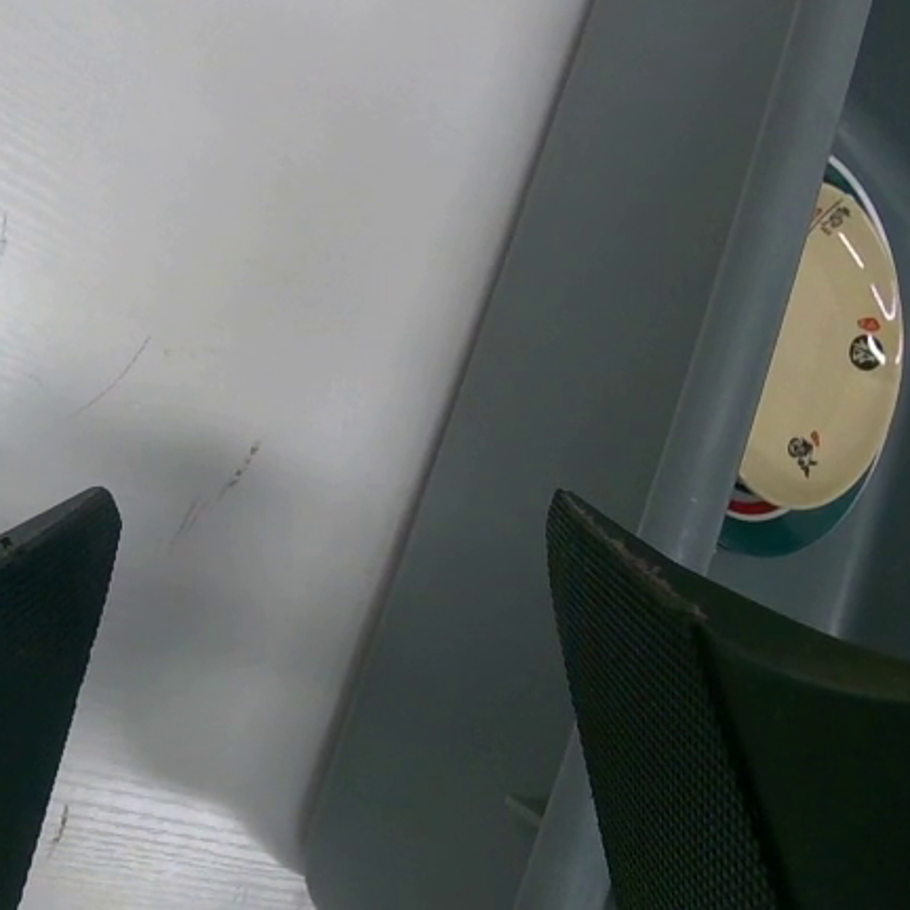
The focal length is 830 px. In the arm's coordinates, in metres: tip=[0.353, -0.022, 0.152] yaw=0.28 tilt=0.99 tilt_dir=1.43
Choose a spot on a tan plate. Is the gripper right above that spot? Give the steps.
Tan plate: pixel (831, 392)
Spot straight below the gripper: (116, 457)
Gap right in the image ≈ 0.340 m
Gap up in the image ≈ 0.024 m
Image right, in the arm's axes = (cos(yaw), sin(yaw)) = (cos(0.28), sin(0.28)) = (0.961, 0.276)
Image up, in the arm's axes = (-sin(yaw), cos(yaw)) = (-0.276, 0.961)
Move = gap right * image right + gap up * image up = 0.340 * (0.961, 0.276) + 0.024 * (-0.276, 0.961) = (0.320, 0.117) m
New position = tip + move = (0.353, -0.022) + (0.320, 0.117) = (0.673, 0.095) m
Distance to move = sqrt(0.320^2 + 0.117^2) = 0.341 m
Lined up (within 0.02 m)? 0.341 >= 0.02, so no
